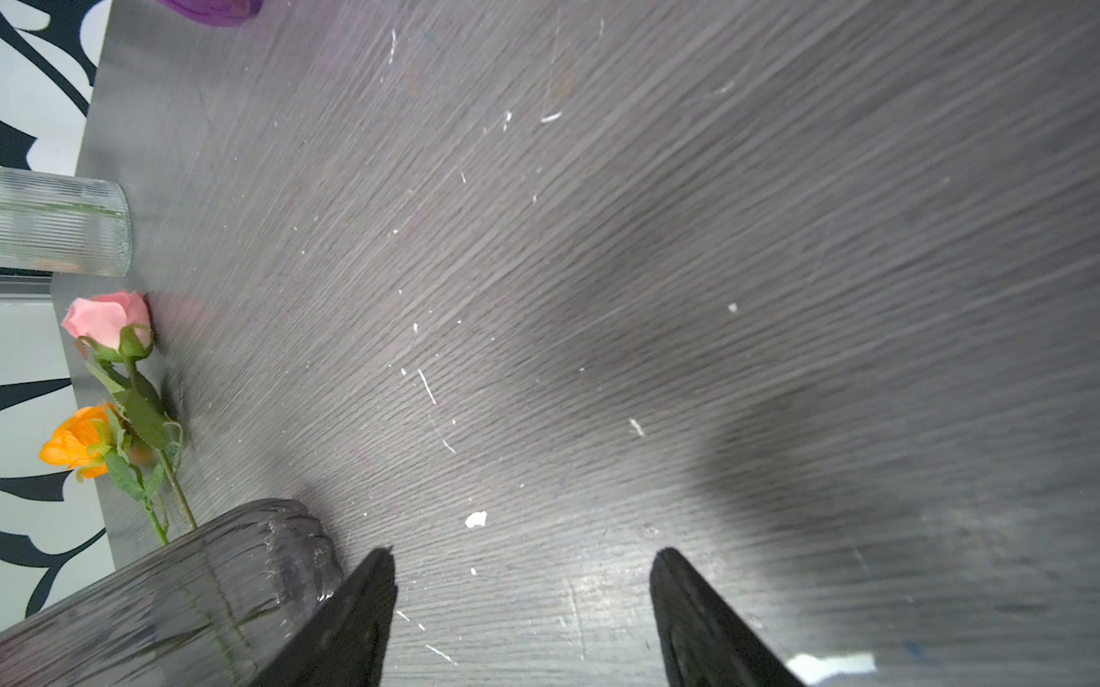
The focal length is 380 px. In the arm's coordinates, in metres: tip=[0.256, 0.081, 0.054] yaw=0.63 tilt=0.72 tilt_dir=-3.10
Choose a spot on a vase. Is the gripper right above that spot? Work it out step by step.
Vase: pixel (196, 614)
Where the gripper would land: (599, 497)
Error right in the image ≈ -0.166 m
Error up in the image ≈ -0.070 m
Image right, in the arm's axes = (cos(yaw), sin(yaw)) = (cos(0.63), sin(0.63)) = (0.808, 0.589)
Image up, in the arm's axes = (-sin(yaw), cos(yaw)) = (-0.589, 0.808)
Move = error right · image right + error up · image up = -0.166 · (0.808, 0.589) + (-0.070) · (-0.589, 0.808) = (-0.093, -0.154) m
Goal = tip + move = (0.256, 0.081) + (-0.093, -0.154) = (0.163, -0.073) m
Distance to move = √((-0.093)² + (-0.154)²) = 0.180 m
Lined up (within 0.02 m)? 0.180 ≥ 0.02, so no
